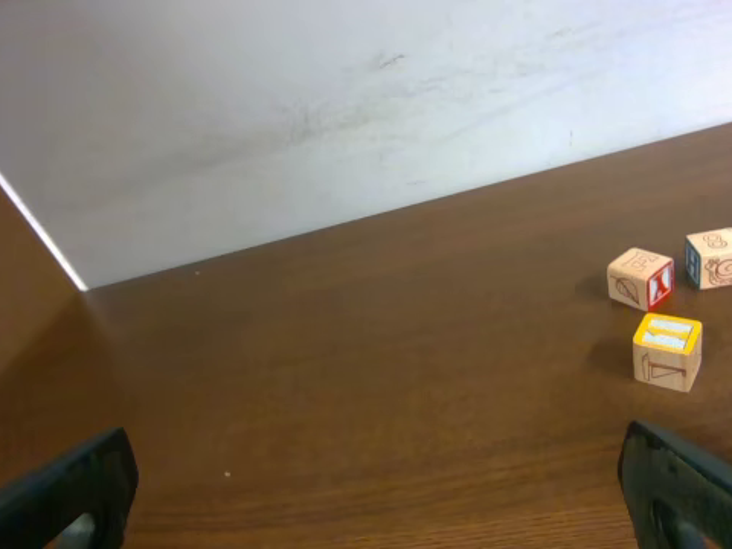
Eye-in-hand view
Of pixel column 644, row 301 and pixel column 48, row 44, the one sitting further away is pixel column 48, row 44.
Of the two, pixel column 468, row 133 and pixel column 153, row 494, the farther is pixel column 468, row 133.
The camera sees pixel column 687, row 337 at a depth of 11 inches.
From the lens, pixel column 514, row 365 is about 13 inches away.
The distance between the camera and pixel column 130, row 46 comes out to 22 inches.
